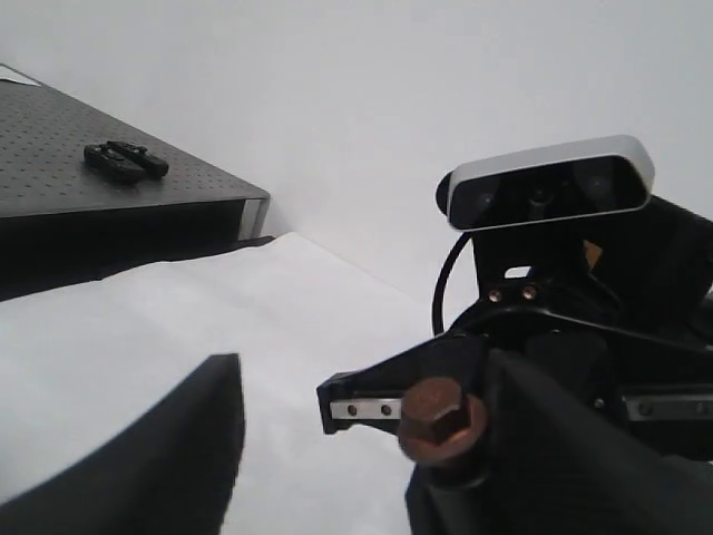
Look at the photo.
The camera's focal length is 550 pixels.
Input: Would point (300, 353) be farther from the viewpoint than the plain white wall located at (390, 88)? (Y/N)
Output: N
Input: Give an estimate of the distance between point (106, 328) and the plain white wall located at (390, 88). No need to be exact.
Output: approximately 48 cm
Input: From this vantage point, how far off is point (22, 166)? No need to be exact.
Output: approximately 64 cm
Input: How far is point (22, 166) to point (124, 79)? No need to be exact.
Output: approximately 40 cm
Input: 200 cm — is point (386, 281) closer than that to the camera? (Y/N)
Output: Y
